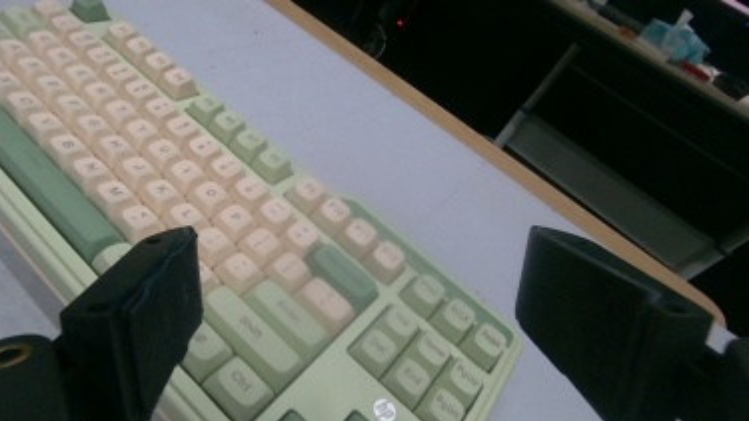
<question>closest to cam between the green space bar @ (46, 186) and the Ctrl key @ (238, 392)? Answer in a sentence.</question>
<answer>The Ctrl key is closest.</answer>
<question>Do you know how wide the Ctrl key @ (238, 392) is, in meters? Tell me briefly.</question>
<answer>0.021 m wide.</answer>
